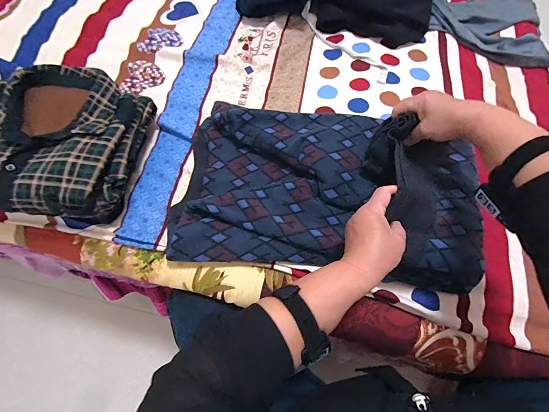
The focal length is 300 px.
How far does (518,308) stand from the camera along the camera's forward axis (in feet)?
1.432

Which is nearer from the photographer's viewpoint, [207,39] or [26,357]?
[207,39]

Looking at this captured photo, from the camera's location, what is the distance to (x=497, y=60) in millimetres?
646

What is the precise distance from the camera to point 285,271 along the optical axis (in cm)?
47.4

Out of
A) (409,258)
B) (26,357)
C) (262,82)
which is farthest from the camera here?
(26,357)

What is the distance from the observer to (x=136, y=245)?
19.47 inches

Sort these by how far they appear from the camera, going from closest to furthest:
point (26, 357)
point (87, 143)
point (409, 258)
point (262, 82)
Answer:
1. point (409, 258)
2. point (87, 143)
3. point (262, 82)
4. point (26, 357)

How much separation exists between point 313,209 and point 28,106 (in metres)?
0.500

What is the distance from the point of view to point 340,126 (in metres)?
0.511

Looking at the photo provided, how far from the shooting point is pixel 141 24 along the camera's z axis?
2.311ft

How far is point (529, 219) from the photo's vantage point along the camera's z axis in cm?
29.2

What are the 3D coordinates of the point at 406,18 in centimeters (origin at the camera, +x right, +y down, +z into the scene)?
(29.0, -41.3, 66.1)

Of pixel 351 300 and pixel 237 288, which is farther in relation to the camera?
pixel 237 288

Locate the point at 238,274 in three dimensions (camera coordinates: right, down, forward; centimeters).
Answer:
(-5.8, 10.9, 48.1)

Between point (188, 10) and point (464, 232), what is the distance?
76.1 centimetres

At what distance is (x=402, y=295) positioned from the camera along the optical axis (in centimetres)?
44.5

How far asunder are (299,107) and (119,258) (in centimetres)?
43.2

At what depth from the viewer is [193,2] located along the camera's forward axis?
74.2 centimetres

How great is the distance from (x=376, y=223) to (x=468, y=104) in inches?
7.34

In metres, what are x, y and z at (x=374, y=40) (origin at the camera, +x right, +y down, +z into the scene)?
(0.232, -0.387, 0.700)

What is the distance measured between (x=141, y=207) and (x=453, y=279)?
0.495 meters

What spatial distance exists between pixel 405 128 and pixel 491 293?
0.918 feet

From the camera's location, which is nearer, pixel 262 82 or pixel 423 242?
pixel 423 242
